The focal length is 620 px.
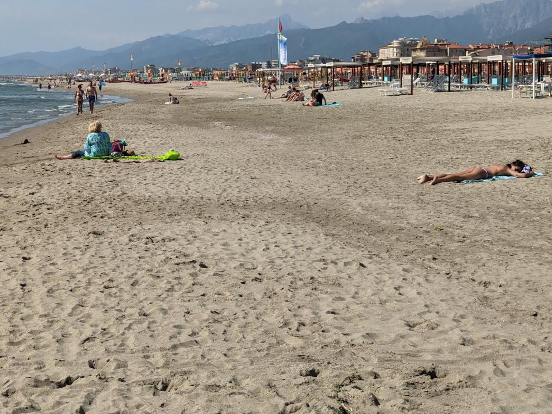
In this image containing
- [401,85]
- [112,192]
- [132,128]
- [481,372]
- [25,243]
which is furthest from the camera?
[401,85]

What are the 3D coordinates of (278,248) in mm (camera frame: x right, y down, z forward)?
(18, 370, 5591)

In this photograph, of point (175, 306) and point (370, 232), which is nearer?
point (175, 306)

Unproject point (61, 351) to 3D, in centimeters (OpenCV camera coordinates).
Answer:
(-123, 83, 355)

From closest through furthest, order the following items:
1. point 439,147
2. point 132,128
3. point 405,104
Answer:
point 439,147
point 132,128
point 405,104

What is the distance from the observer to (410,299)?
436cm

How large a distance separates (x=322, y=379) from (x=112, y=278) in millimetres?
2205

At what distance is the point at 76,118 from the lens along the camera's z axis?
23.8 m

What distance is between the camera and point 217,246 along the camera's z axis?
5657mm

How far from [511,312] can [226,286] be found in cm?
199

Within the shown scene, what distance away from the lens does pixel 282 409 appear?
2.95 m

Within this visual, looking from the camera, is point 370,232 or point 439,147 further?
point 439,147

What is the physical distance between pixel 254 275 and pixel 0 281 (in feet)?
6.38

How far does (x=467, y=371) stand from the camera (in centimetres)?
333

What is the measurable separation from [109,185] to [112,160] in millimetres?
2099

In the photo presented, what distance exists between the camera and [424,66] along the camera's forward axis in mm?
45874

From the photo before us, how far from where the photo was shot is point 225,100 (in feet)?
120

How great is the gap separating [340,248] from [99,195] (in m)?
3.77

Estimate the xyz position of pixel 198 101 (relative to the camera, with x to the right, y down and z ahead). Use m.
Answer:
(-4.52, -6.17, 36.32)

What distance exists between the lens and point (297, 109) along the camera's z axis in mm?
22794

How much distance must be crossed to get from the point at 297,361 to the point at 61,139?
13596 mm

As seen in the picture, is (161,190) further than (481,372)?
Yes

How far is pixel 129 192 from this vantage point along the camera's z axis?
812 cm
